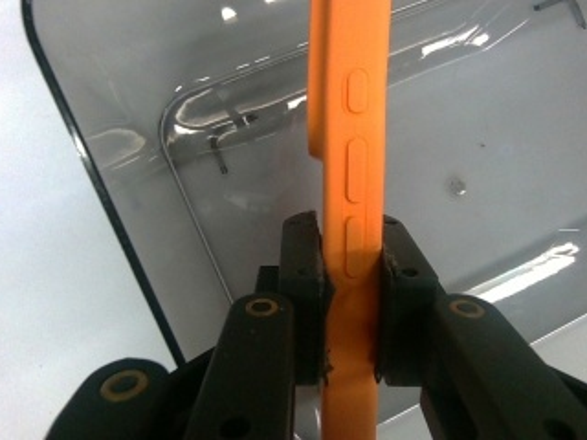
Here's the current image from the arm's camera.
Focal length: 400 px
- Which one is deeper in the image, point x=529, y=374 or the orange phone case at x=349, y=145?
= orange phone case at x=349, y=145
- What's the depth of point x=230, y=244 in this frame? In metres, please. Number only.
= 0.170
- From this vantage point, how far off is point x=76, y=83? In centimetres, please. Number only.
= 16.4
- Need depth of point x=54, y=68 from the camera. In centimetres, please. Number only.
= 16.3
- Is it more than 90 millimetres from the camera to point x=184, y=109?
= yes
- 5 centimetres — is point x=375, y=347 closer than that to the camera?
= no
